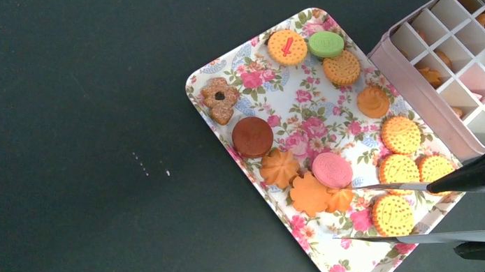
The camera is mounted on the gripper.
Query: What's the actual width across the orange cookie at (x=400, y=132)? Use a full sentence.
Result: A gripper closing on the orange cookie at (x=400, y=132) needs an opening of about 4.9 cm.
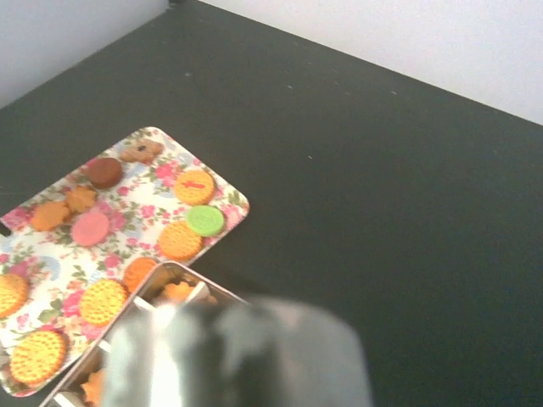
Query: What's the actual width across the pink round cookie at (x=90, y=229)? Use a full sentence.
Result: A gripper closing on the pink round cookie at (x=90, y=229) needs an opening of about 4.5 cm.
